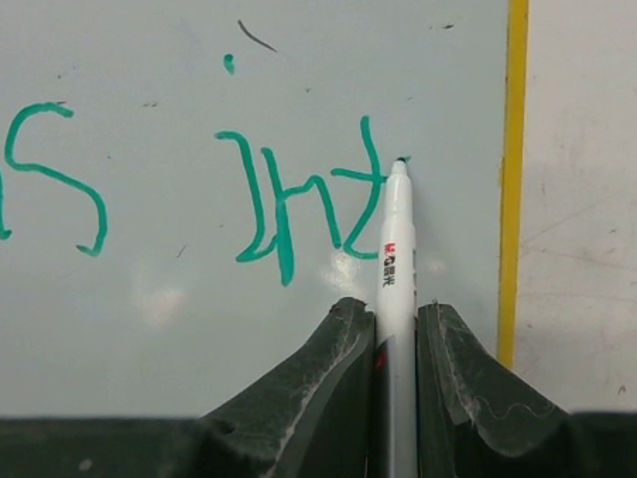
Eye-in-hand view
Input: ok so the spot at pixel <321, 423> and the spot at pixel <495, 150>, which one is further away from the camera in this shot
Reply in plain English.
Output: Probably the spot at pixel <495, 150>.
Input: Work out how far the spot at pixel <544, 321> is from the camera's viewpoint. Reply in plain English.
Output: It's 0.360 metres away.
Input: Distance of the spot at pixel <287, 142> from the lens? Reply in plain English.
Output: Approximately 0.189 metres.
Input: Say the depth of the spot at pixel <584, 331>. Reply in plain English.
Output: It's roughly 0.355 metres from the lens.
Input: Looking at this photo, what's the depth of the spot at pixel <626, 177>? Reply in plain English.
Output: Roughly 0.408 metres.
